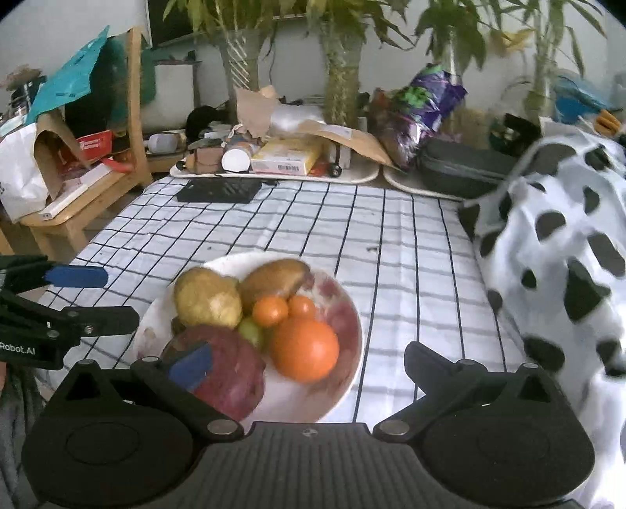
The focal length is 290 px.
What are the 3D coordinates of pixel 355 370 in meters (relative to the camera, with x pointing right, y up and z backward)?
(0.033, -0.072, -0.205)

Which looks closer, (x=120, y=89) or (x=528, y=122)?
(x=528, y=122)

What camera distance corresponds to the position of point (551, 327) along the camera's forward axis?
0.676 ft

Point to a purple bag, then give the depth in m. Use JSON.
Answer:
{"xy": [423, 105], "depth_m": 0.422}

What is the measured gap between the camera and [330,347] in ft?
0.674

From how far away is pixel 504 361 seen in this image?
228 mm

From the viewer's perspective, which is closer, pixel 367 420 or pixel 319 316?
pixel 367 420

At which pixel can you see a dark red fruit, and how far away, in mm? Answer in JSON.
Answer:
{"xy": [231, 372], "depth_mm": 168}

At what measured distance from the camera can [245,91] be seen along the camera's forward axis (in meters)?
0.509

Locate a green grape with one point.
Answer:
(250, 331)

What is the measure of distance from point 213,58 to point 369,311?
120.9cm

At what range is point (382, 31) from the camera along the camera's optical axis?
39.6 centimetres

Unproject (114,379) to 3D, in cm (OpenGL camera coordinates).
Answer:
(-6.1, -3.3, -7.1)

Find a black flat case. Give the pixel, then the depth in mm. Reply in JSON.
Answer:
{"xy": [219, 191], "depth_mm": 471}

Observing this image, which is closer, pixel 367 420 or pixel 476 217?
pixel 367 420

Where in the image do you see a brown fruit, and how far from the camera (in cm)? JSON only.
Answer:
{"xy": [276, 279], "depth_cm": 26.3}

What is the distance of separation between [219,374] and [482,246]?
1.064ft

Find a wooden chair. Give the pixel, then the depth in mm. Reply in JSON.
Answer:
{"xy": [78, 203], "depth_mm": 611}

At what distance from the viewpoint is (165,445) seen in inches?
1.79

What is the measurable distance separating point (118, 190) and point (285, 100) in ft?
1.969

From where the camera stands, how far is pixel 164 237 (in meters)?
0.397

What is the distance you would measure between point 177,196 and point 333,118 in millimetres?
346

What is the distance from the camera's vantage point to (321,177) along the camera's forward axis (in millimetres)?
499
